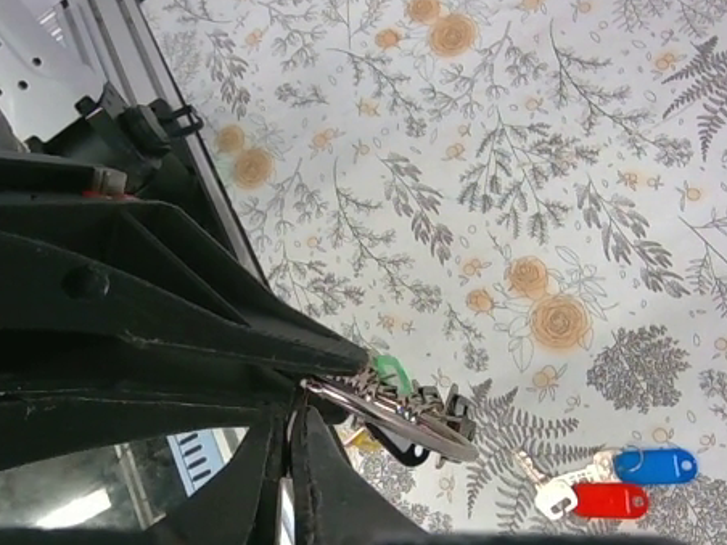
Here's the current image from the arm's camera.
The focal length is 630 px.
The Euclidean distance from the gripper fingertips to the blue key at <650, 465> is 347 mm.
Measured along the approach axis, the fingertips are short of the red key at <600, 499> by 99 mm.
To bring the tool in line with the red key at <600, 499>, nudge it right.
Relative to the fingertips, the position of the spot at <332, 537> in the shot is lower.
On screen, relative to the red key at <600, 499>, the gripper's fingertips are higher.
